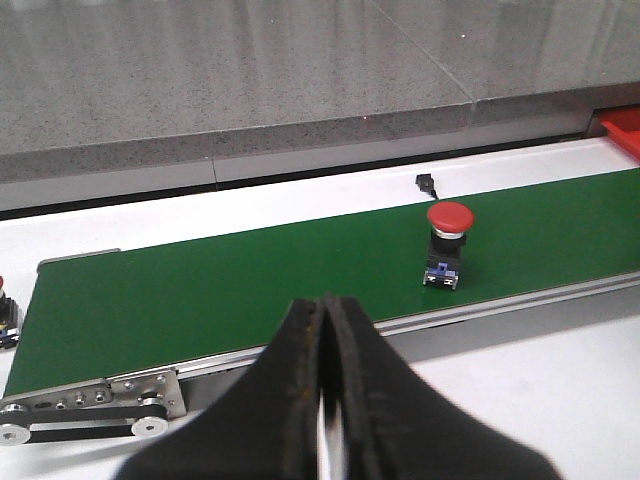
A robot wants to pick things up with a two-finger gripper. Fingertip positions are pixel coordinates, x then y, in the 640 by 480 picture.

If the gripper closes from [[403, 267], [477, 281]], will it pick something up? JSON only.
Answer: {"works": false, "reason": "misses"}

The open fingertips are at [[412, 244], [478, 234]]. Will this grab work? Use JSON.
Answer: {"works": true}

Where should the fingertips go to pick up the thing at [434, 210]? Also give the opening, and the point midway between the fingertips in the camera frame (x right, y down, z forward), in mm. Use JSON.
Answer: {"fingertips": [[412, 235], [480, 248]], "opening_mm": 60, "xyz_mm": [112, 21, 437]}

